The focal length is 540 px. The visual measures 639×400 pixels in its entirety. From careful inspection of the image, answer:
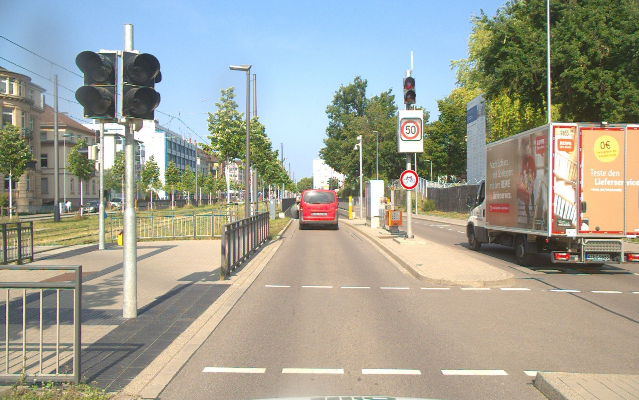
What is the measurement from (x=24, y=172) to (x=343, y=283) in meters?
28.9

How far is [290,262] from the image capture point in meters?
12.6

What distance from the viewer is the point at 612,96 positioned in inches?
1230

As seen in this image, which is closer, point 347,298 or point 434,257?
point 347,298

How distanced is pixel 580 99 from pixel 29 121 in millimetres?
63429

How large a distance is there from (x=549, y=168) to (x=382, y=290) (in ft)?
15.8

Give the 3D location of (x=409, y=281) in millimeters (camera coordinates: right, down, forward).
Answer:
(1564, 1494, 9936)

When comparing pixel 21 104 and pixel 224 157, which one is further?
pixel 21 104

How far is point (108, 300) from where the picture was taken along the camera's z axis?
7.77 metres

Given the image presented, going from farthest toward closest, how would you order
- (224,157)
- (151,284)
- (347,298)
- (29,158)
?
(29,158), (224,157), (151,284), (347,298)

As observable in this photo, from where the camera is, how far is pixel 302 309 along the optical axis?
7280mm

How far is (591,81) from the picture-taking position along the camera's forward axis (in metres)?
30.0

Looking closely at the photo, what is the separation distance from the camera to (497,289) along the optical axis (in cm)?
916

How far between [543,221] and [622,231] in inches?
58.2

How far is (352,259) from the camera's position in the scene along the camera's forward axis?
13181 mm

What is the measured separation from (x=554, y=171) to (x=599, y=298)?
3.11 m

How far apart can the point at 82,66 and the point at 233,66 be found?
25.0 ft

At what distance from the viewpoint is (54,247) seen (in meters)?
17.7

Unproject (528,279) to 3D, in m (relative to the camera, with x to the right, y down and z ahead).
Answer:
(3.86, 1.49, 10.21)

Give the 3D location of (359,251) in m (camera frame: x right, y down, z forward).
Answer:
(0.99, 1.48, 15.39)

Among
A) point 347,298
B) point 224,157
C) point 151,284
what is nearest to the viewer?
point 347,298

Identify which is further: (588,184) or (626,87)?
(626,87)

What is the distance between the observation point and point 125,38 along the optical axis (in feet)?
21.8
